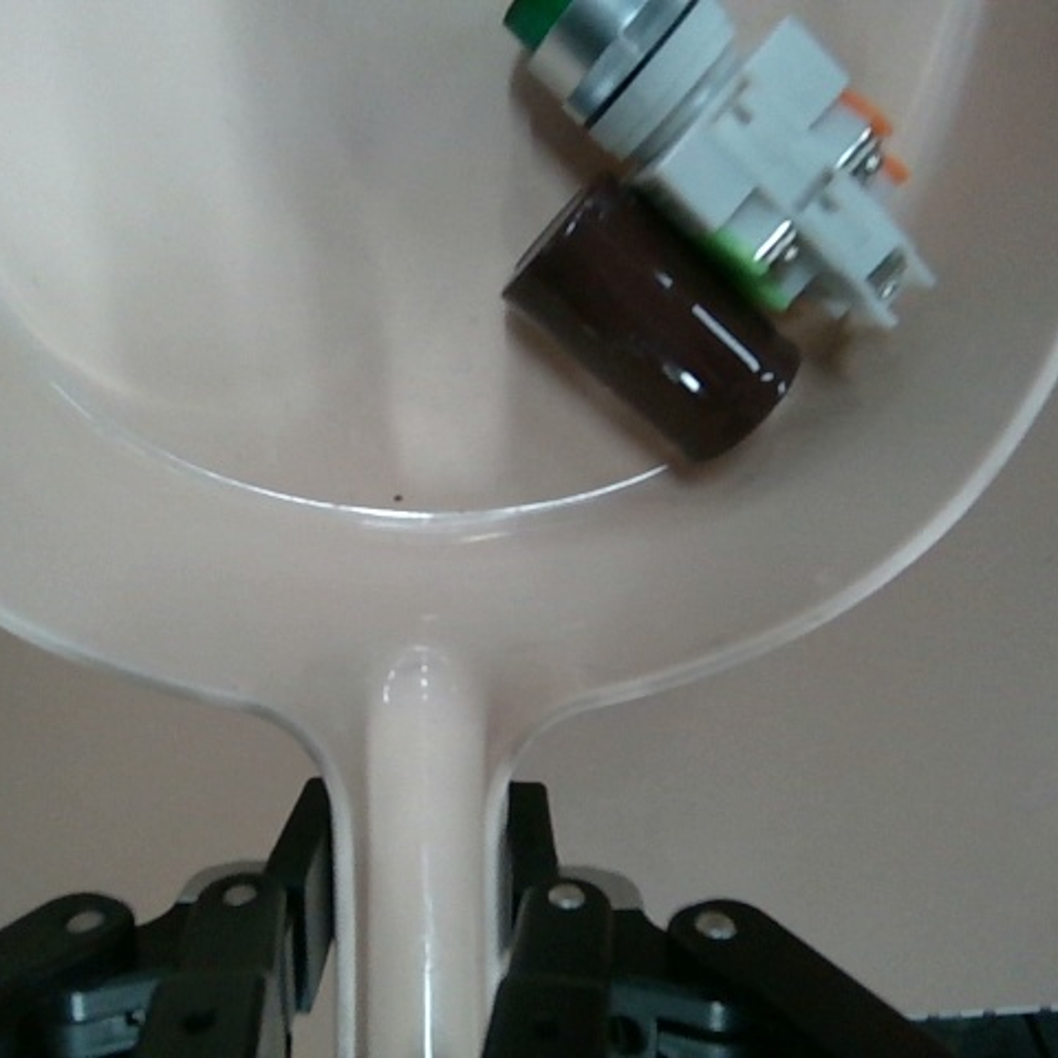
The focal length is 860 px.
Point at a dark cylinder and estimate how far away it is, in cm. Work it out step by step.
Pixel: (657, 353)
Endpoints: (546, 227), (768, 415)
Size in the image = sqrt((768 - 546)^2 + (415 - 227)^2) = 291 px
Physical size ≈ 5.9 cm
Distance from the camera = focal length * physical size / size in the image = 860 * 5.9 / 291 = 17.4 cm
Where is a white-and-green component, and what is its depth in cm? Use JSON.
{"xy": [735, 133], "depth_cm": 16.2}
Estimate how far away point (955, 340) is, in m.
0.16
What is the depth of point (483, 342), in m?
0.18
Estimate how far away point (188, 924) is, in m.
0.11
